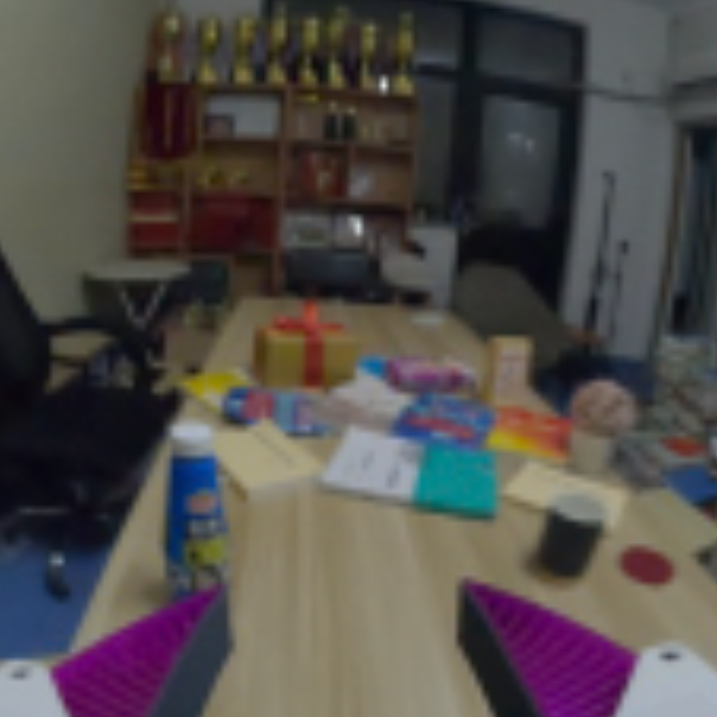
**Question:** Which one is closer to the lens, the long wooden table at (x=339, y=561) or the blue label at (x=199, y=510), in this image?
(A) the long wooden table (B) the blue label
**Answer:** B

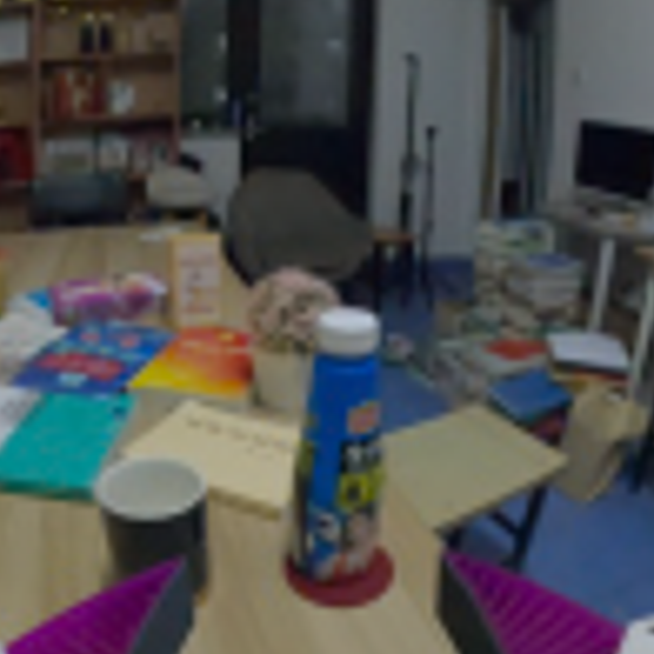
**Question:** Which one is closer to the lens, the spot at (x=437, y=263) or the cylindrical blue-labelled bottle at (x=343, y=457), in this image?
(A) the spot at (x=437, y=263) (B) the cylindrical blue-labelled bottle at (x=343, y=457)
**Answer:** B

